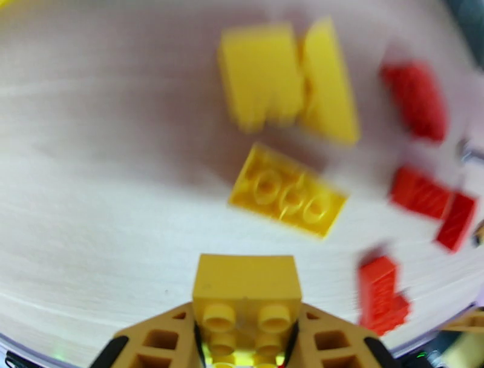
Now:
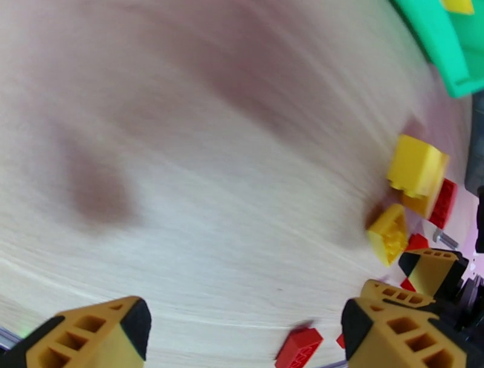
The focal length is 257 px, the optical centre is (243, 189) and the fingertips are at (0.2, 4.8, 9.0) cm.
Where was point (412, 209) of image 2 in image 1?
[319, 131]
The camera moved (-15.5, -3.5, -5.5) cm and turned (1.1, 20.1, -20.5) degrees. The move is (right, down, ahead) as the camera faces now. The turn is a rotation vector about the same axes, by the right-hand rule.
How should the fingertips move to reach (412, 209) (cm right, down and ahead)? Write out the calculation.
In image 1: (319, 131)
Lens distortion: too large to triangulate
Estimated depth ~ 19.6 cm
Right of the camera ~ 15.7 cm
Down from the camera ~ 1.8 cm
From the fingertips = (right, down, depth) - fingertips = (15.7, 1.8, 19.6) - (0.2, 4.8, 9.0) = (15.5, -3.0, 10.6) cm
Between the fingers? no
